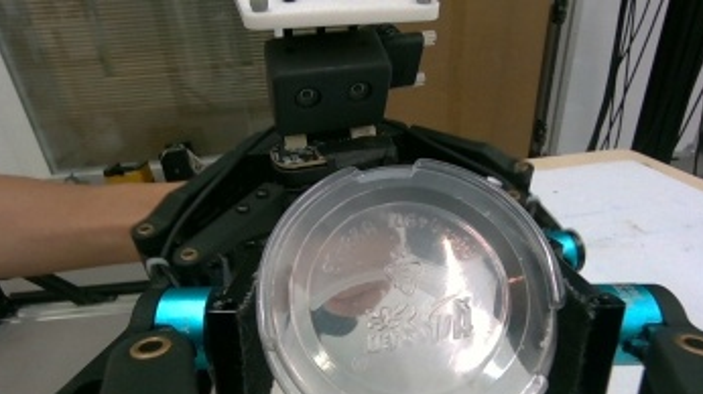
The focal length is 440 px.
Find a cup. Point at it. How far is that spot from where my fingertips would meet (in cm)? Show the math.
Where the fingertips would meet: pixel (381, 269), depth: about 11.2 cm
Cup: pixel (409, 305), depth: about 7.9 cm
Forward = object depth - fingertip depth = 7.9 - 11.2 = -3.3 cm
Right of the fingertips: about 0.2 cm
Down from the fingertips: about 0.5 cm
Distance = sqrt(forward^2 + right^2 + down^2) = sqrt((-3.3)^2 + 0.2^2 + 0.5^2) = 3.3 cm
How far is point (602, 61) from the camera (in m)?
1.879
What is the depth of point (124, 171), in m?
2.127
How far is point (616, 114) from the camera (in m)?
1.220
